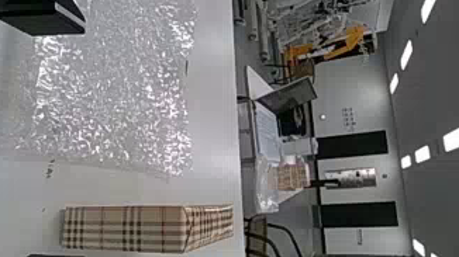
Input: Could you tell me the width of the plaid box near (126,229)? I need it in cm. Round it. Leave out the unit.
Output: 3
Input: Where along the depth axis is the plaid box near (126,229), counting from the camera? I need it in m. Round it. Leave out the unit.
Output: 0.21
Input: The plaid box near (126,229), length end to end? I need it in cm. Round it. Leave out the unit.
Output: 14
